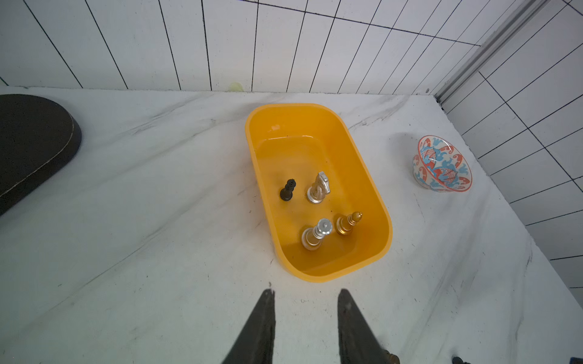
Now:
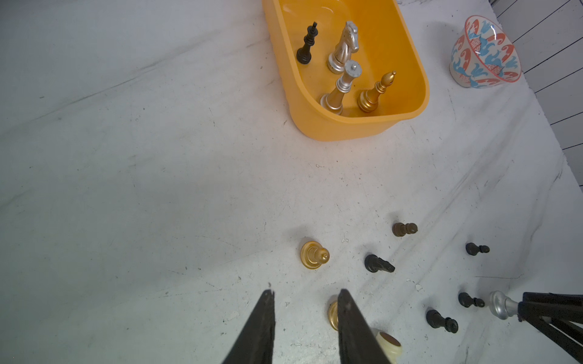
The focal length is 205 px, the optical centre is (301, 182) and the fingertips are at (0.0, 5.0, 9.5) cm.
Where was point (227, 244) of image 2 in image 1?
out of view
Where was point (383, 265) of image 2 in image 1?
out of view
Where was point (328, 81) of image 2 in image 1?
[309, 212]
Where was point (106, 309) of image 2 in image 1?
out of view
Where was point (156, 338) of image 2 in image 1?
out of view
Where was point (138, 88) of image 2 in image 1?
[143, 256]
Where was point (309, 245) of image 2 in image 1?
out of view
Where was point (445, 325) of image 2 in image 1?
out of view
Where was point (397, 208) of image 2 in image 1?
[380, 332]
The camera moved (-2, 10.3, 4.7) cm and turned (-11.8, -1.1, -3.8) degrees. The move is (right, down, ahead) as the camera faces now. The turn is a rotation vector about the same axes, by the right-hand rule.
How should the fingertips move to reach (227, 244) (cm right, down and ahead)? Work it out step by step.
Same point in image 1: out of view, so can't triangulate
Depth by eye ≈ 18.9 cm
Right of the camera ≈ -6.8 cm
Down from the camera ≈ 5.4 cm
Offset = (right, down, depth) − fingertips = (-6.8, 5.4, 18.9) − (0.0, 5.0, 9.5) = (-6.8, 0.4, 9.4) cm
Between the fingers? no
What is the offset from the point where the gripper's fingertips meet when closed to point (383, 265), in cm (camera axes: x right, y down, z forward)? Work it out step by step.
Same point in image 1: out of view, so can't triangulate
Depth by eye ≈ 20.4 cm
Right of the camera ≈ 8.1 cm
Down from the camera ≈ 7.7 cm
Offset = (right, down, depth) − fingertips = (8.1, 7.7, 20.4) − (0.0, 5.0, 9.5) = (8.1, 2.7, 10.9) cm
Between the fingers? no
